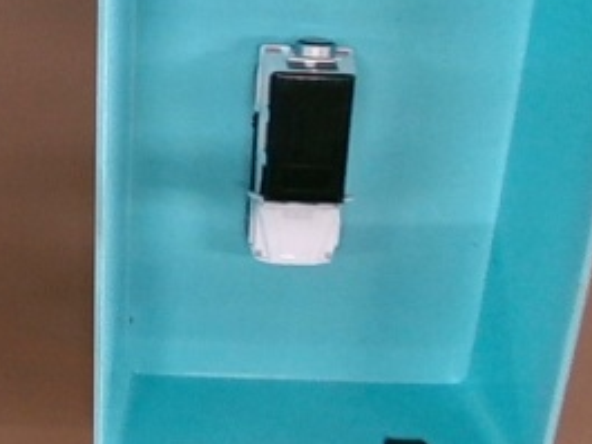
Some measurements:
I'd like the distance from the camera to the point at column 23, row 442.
22.1 inches

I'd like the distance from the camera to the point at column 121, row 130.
17.7 inches

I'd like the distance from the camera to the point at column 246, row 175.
19.9 inches

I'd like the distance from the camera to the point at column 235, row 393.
21.5 inches

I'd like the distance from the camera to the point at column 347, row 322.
21.8 inches

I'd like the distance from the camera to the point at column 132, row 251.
20.3 inches

